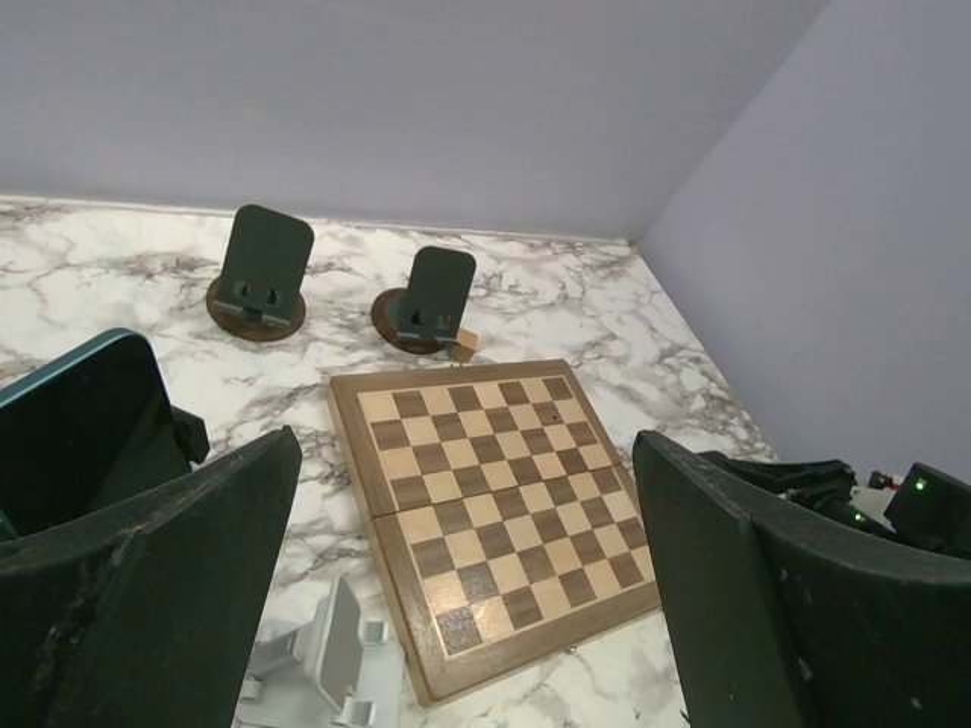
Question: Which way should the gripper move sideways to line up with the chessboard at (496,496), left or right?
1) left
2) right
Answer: 2) right

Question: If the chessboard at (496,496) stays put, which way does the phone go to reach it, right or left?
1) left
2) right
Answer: 2) right

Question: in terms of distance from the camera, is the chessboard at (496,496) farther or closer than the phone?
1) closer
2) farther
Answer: 2) farther

